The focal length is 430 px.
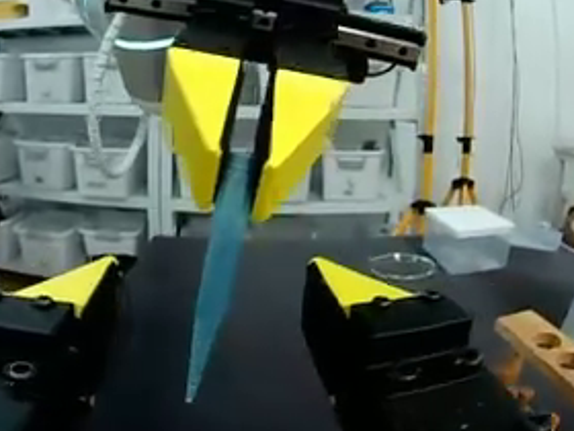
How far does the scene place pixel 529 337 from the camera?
10.11 inches

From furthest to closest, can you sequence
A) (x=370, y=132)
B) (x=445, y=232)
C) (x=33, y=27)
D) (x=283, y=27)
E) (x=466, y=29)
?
(x=370, y=132) > (x=466, y=29) > (x=33, y=27) > (x=445, y=232) > (x=283, y=27)

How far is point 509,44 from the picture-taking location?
2.286 metres

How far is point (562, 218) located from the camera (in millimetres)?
2480

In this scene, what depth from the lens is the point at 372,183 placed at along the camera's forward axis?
1.925 m

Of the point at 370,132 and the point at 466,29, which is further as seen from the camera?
the point at 370,132

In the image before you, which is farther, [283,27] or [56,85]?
[56,85]

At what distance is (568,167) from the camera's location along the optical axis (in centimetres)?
238.9

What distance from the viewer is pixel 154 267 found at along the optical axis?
589 millimetres

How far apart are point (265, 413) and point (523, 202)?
8.887 ft

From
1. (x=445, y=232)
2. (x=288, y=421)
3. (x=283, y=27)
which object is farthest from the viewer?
(x=445, y=232)

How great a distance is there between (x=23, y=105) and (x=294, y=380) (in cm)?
191.7

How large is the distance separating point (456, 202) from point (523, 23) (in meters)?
1.268

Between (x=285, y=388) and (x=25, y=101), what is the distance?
207.1 centimetres

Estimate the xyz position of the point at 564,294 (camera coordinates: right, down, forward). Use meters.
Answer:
(0.362, 0.125, 0.476)

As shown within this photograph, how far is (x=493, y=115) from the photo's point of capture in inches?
93.55

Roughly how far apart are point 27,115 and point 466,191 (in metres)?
2.430

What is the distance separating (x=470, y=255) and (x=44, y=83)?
6.229 ft

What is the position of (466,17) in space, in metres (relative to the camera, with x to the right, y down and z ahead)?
(0.917, -0.897, 1.833)

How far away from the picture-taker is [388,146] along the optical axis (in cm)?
231.1

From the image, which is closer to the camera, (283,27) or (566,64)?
(283,27)

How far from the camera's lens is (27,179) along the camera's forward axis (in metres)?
1.809

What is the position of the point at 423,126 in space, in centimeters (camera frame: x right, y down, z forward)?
(61.6, -36.9, 184.2)
